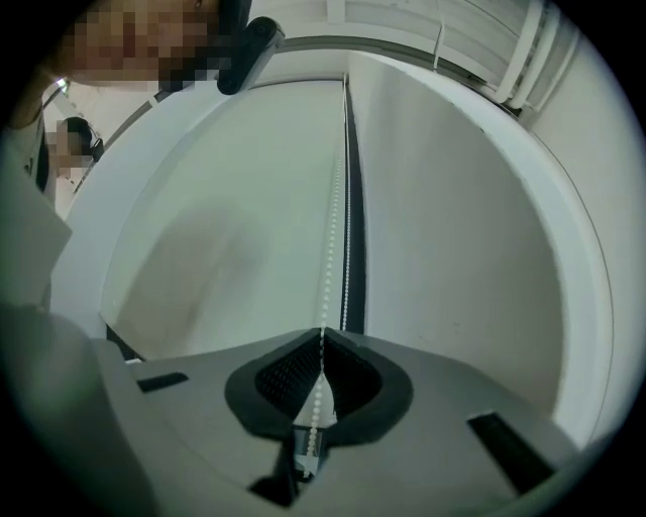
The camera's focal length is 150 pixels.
Operator: I need to know: is the roller blind at pixel (x=201, y=252) over 10 cm from the camera? Yes or no?
Robot: Yes
Operator: Is the surface at (x=246, y=267) nearer to the camera than the surface at (x=203, y=214), or the other way round? Answer in a sentence.
Robot: Of the surface at (x=203, y=214) and the surface at (x=246, y=267), the camera is closer to the surface at (x=246, y=267).
Operator: Which object lies further away from the lens, the surface at (x=290, y=359) or the surface at (x=293, y=187)? Answer in a sentence.
Robot: Checking the surface at (x=290, y=359) against the surface at (x=293, y=187), the farther from the camera turns out to be the surface at (x=293, y=187).
Operator: How far apart are the roller blind at pixel (x=201, y=252) and the surface at (x=260, y=151) in real space, point to point (centimetres)? Answer in a sentence.
Robot: The distance of the roller blind at pixel (x=201, y=252) from the surface at (x=260, y=151) is about 28.6 cm.
Operator: I need to know: is the surface at (x=260, y=151) nearer the camera than the surface at (x=251, y=212) is? Yes or no?
Robot: No
Operator: For this image, determine the depth of the surface at (x=302, y=182). Answer in centimetres. Answer in a sentence.
Robot: The distance between the camera and the surface at (x=302, y=182) comes out to 28.9 cm.
